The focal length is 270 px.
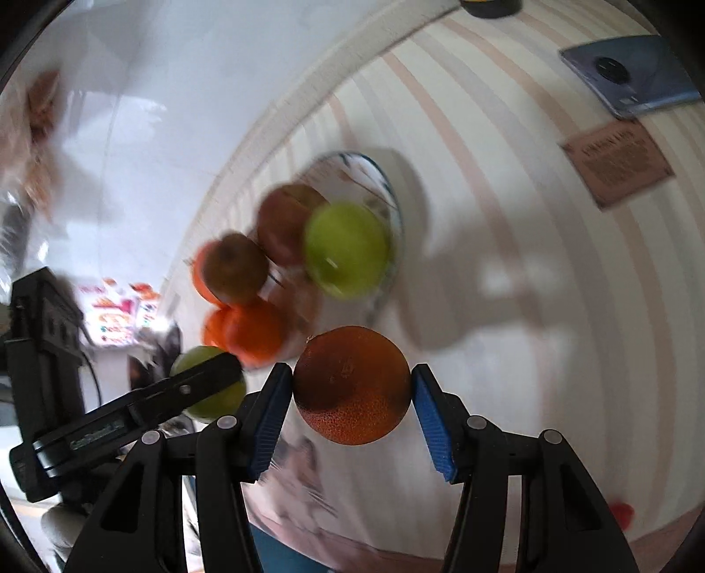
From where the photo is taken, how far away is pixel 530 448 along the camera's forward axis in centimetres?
6.1

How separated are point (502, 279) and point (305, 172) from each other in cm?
19.1

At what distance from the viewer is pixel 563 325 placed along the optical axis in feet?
0.391

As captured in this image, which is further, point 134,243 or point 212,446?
point 134,243

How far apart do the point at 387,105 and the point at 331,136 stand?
74 mm

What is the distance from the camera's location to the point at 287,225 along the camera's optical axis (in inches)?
7.67

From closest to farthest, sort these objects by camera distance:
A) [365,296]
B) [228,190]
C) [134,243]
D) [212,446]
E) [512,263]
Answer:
[212,446], [512,263], [365,296], [228,190], [134,243]

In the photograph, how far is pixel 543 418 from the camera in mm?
121

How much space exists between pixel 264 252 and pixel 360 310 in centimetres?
9.3

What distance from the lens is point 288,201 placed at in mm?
193

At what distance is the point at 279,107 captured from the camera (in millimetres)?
262

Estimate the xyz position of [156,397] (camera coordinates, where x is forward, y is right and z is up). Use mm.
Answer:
(115, -107, -54)

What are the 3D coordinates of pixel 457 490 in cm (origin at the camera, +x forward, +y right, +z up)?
(15.1, 7.6, -13.8)

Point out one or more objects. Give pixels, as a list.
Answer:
- small brown printed card [617,163]
- blue-grey smartphone [635,75]

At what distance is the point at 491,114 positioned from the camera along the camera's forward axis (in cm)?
14.4

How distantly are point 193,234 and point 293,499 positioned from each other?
0.477 metres

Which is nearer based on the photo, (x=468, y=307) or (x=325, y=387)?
(x=325, y=387)

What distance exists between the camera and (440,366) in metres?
0.171
